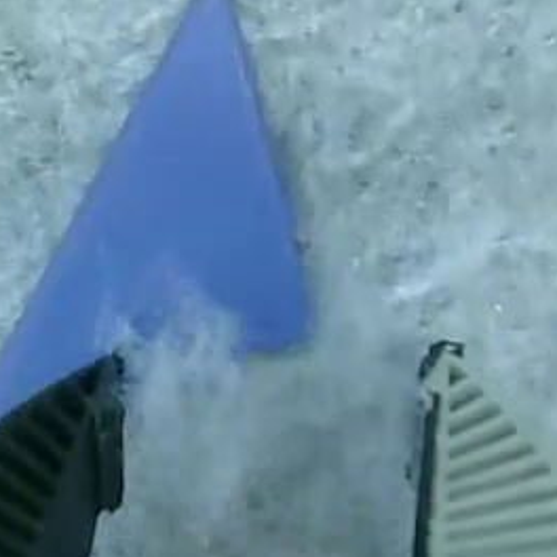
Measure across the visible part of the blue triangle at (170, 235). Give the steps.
Physical span ≈ 3.3 cm
Endpoints: (87, 191), (312, 311)
Span in pixels = sqrt((312 - 87)^2 + (311 - 191)^2) = 255 px
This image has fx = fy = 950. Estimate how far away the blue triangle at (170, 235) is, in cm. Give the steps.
Distance = focal length * physical span / span in pixels = 950 * 3.3 / 255 = 12.3 cm
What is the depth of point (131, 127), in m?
0.12
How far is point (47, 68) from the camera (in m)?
0.11
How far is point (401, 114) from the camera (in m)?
0.12
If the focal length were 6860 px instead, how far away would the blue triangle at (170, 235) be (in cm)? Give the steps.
Distance = focal length * physical span / span in pixels = 6860 * 3.3 / 255 = 88.8 cm
